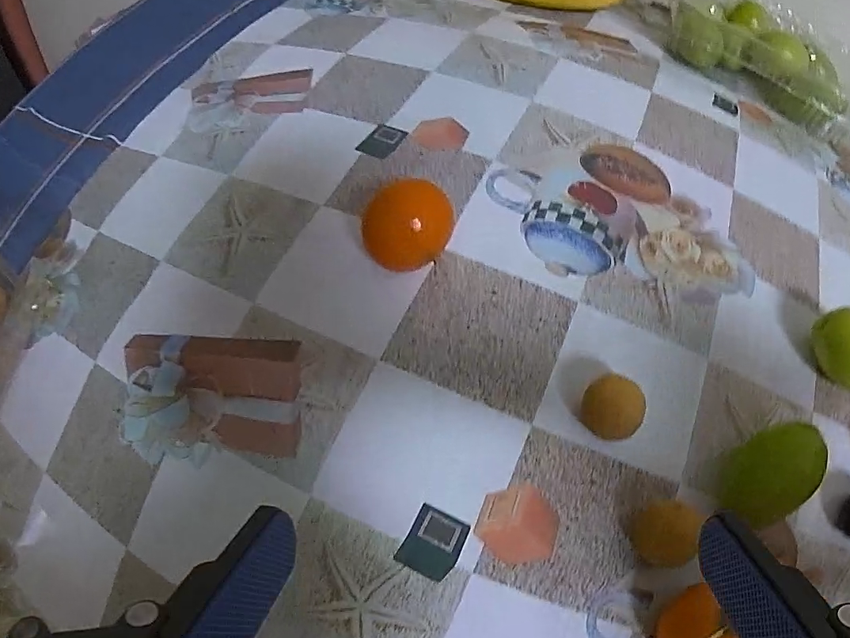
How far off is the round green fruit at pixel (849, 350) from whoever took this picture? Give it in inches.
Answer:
Roughly 7.3 in from the viewpoint.
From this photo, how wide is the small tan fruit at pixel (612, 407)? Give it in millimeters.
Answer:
It measures about 25 mm.
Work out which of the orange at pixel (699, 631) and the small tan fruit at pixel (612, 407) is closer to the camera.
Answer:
The orange.
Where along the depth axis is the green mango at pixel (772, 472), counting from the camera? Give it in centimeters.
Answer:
I'd say 15.8 cm.
